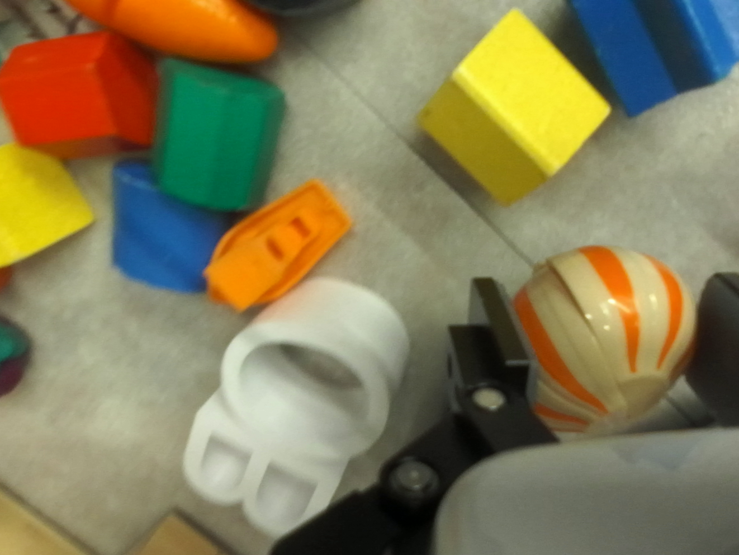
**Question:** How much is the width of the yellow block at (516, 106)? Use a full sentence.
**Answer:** The yellow block at (516, 106) measures 3.8 cm across.

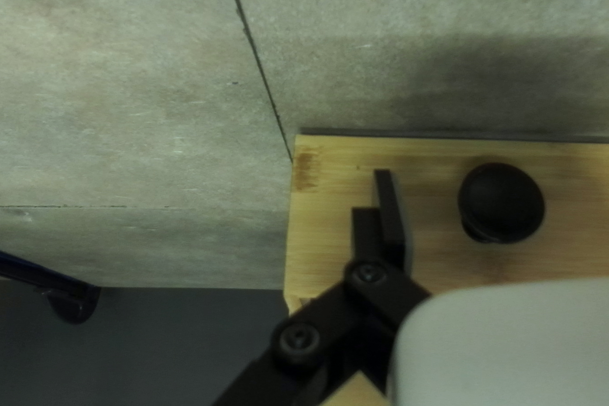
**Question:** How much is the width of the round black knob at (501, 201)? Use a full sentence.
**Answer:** The round black knob at (501, 201) measures 3.1 cm across.

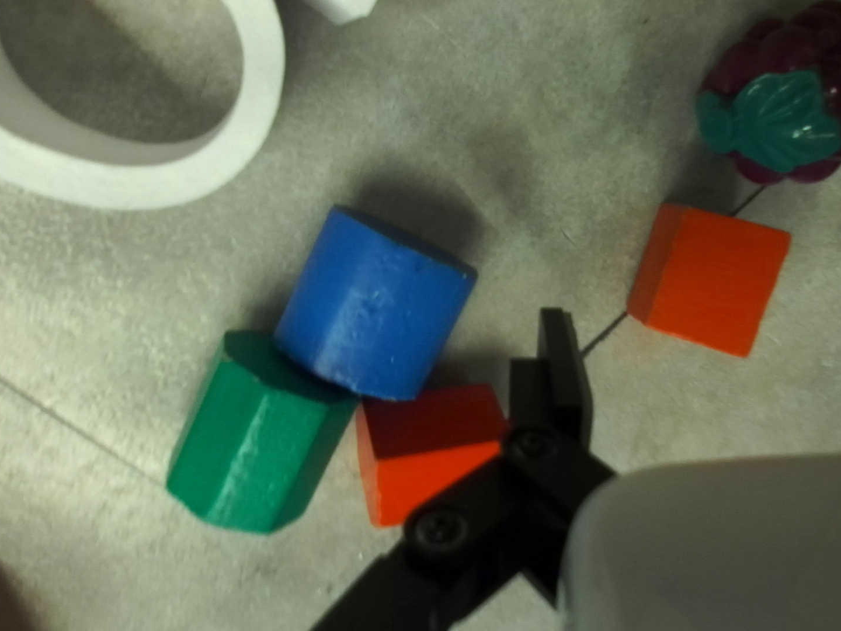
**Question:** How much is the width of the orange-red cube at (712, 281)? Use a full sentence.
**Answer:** The orange-red cube at (712, 281) measures 4.0 cm across.

